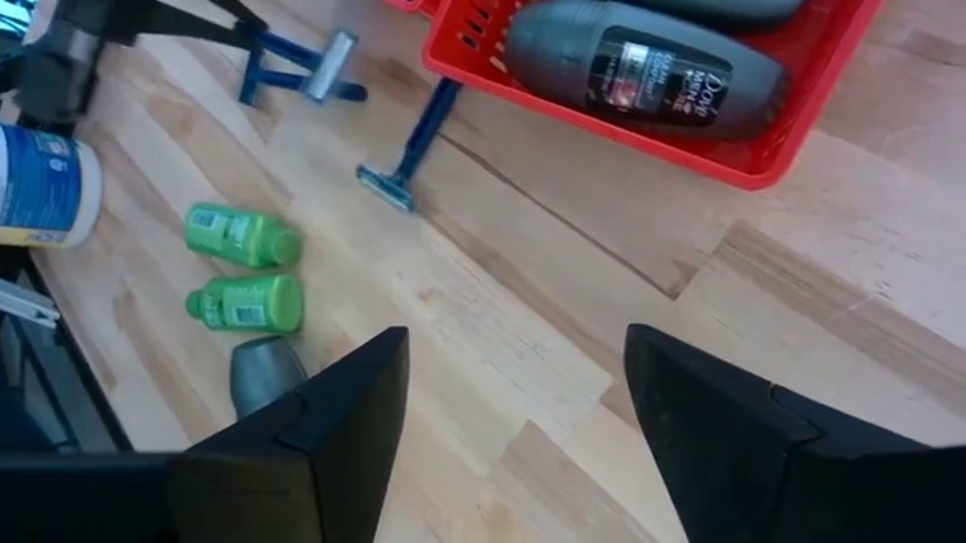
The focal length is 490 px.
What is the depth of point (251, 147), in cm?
35.9
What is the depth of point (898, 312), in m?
0.175
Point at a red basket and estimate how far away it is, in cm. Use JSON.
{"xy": [455, 46], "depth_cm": 22.1}
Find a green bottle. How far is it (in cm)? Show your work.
Position in the image: (243, 236)
Edges: (235, 261), (249, 212)
Size in pixels = sqrt((249 - 235)^2 + (261 - 212)^2) = 51 px
Real size: about 3.4 cm
Depth = focal length * real size / size in pixels = 490 * 3.4 / 51 = 32.7 cm
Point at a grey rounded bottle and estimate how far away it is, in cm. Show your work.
Position in the image: (619, 61)
Edges: (511, 25), (775, 114)
Size in pixels = sqrt((775 - 511)^2 + (114 - 25)^2) = 279 px
Real size: about 11.2 cm
Depth = focal length * real size / size in pixels = 490 * 11.2 / 279 = 19.7 cm
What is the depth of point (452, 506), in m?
0.261
